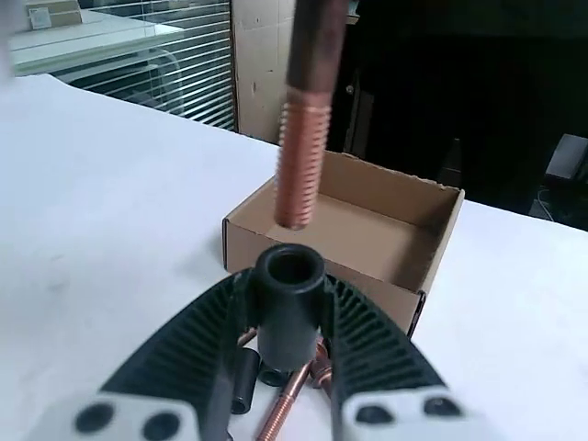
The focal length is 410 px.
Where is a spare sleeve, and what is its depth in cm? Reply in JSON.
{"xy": [242, 390], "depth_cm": 23.5}
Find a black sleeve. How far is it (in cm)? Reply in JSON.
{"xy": [288, 325], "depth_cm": 12.3}
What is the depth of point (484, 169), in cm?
85.2
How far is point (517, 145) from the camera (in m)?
0.790
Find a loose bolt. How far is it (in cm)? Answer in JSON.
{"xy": [278, 416], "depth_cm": 23.3}
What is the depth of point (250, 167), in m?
0.475
